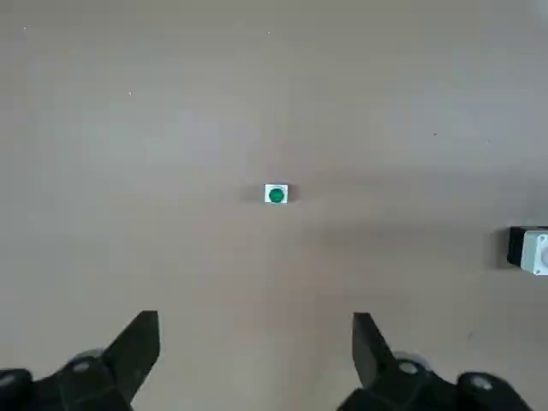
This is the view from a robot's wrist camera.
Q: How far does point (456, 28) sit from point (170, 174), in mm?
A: 548
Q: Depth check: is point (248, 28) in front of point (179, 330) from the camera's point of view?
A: Yes.
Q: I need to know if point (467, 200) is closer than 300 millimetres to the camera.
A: No.
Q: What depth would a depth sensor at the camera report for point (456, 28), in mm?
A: 553
